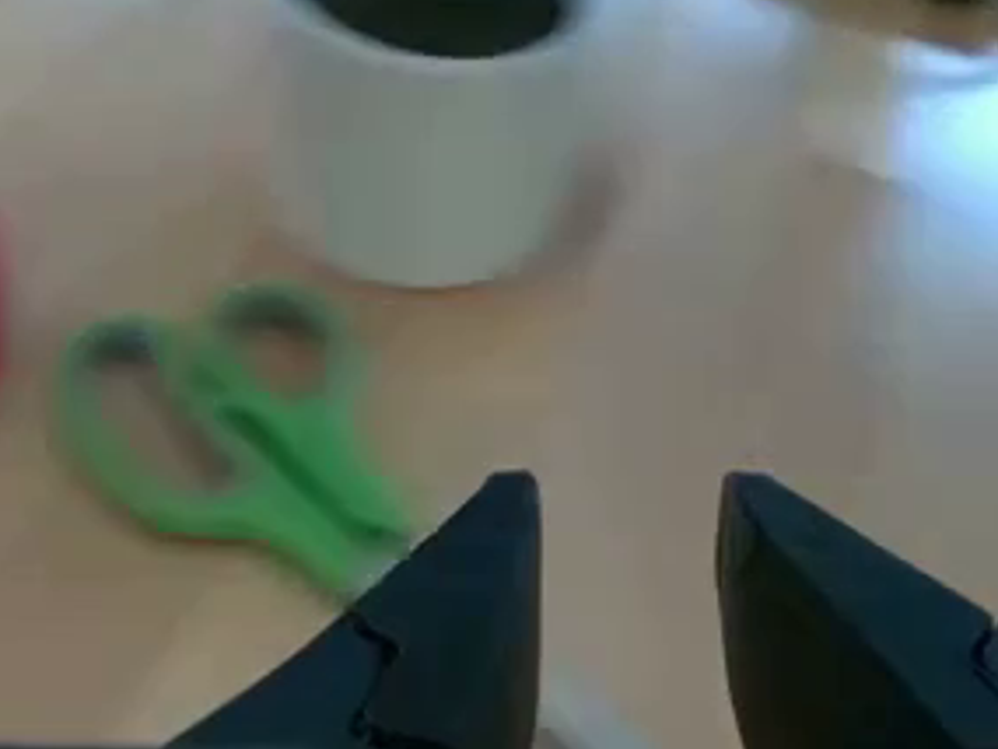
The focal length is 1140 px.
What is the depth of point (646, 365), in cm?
32.5
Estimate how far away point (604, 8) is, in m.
0.470
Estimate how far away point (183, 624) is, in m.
0.246
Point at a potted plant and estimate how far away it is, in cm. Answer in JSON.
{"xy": [435, 134], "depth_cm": 29.2}
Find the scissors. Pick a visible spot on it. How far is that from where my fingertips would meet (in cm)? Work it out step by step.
Where the fingertips would meet: at (608, 531), depth ≈ 11.0 cm
Scissors: at (302, 502), depth ≈ 26.2 cm
Ahead = object depth - fingertip depth = 26.2 - 11.0 = 15.2 cm
Right of the fingertips ≈ -5.6 cm
Down from the fingertips ≈ 2.0 cm
Distance = √(ahead² + right² + down²) = √(15.2² + (-5.6)² + 2.0²) = 16.3 cm
